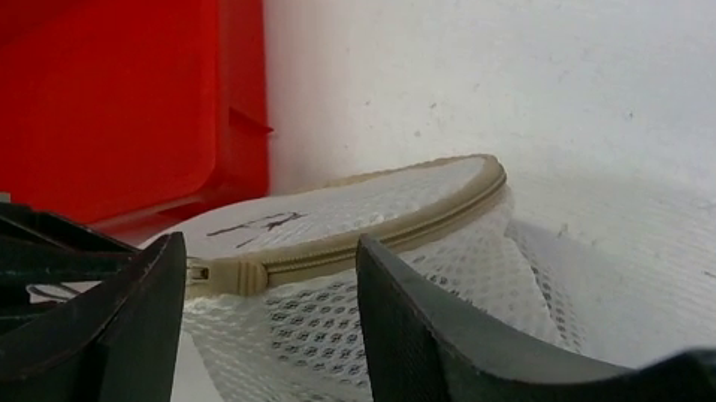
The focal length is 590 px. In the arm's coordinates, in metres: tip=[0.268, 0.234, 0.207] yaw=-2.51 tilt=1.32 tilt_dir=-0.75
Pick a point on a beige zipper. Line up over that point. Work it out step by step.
Beige zipper: at (248, 275)
Where the gripper would land: (315, 246)
Offset right in the picture ≈ -0.015 m
Offset up in the picture ≈ -0.008 m
Picture right, in the arm's axes = (cos(yaw), sin(yaw)) = (cos(-2.51), sin(-2.51)) = (-0.807, -0.590)
Picture up, in the arm's axes = (-sin(yaw), cos(yaw)) = (0.590, -0.807)
Move = offset right * picture right + offset up * picture up = -0.015 * (-0.807, -0.590) + (-0.008) * (0.590, -0.807) = (0.007, 0.015) m
New position = tip + move = (0.268, 0.234) + (0.007, 0.015) = (0.275, 0.249) m
Distance to move = sqrt(0.007^2 + 0.015^2) = 0.017 m
Lined up before moving (within 0.02 m)? 0.017 < 0.02, so yes
